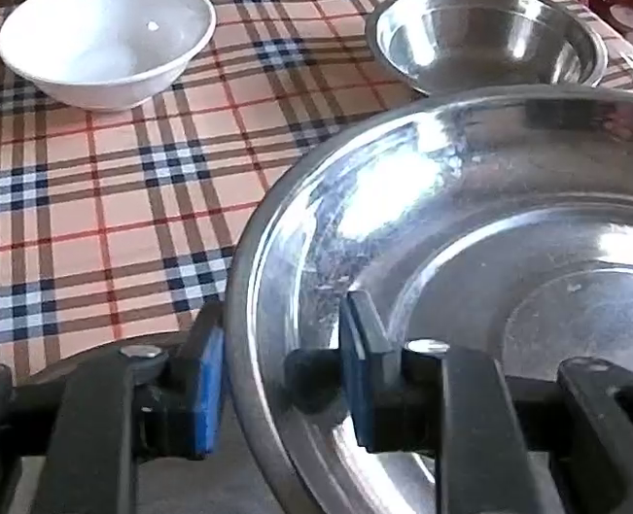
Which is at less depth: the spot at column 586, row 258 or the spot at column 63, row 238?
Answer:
the spot at column 586, row 258
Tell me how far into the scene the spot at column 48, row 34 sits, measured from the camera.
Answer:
48.5 cm
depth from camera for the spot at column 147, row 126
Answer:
46.7 cm
